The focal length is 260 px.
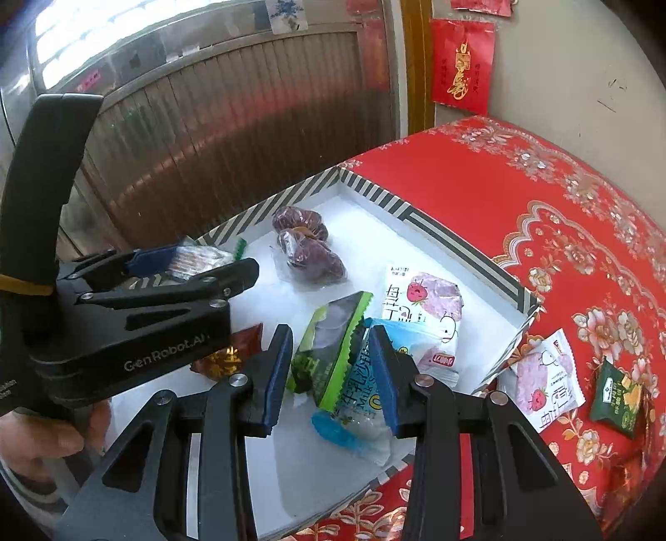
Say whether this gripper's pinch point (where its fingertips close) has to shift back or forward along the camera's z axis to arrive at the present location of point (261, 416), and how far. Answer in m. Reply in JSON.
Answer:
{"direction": "back", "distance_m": 0.064}

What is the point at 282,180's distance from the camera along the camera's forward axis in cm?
53.3

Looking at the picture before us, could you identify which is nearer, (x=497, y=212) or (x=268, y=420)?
(x=268, y=420)

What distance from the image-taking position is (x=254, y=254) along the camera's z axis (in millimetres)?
233

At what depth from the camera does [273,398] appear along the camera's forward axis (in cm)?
7.5

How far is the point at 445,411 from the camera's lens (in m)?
0.062

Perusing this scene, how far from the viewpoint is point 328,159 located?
22.49 inches

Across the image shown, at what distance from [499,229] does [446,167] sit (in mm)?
126

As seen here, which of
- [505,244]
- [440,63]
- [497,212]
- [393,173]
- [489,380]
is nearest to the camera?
[489,380]

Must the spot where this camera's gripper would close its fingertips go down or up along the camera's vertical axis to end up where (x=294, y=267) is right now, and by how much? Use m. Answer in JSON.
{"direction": "up", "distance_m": 0.039}

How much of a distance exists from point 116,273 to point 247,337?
0.100m

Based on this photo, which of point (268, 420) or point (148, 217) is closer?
point (268, 420)

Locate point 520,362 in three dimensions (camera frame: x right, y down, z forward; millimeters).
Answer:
(117, 55, 118)

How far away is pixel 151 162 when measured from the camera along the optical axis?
33.4cm

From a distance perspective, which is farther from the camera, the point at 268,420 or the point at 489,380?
the point at 489,380

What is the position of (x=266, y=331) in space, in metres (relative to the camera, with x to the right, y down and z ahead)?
(-0.047, 0.044, 0.182)

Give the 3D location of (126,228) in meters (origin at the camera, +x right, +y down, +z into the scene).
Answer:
(-0.378, -0.081, 0.362)

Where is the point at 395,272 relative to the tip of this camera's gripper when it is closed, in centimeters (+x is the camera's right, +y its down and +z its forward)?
(4.4, -3.6, 4.5)

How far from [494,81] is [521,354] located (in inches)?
24.30

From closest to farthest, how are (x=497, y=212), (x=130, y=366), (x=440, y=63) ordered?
(x=130, y=366)
(x=497, y=212)
(x=440, y=63)

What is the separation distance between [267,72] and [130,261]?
423 mm

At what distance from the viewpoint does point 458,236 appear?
167mm

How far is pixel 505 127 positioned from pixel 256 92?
0.515 meters

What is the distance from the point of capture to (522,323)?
142mm

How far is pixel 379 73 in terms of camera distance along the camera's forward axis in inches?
19.00

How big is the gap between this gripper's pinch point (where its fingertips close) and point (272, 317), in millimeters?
74

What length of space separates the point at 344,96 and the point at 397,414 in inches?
23.82
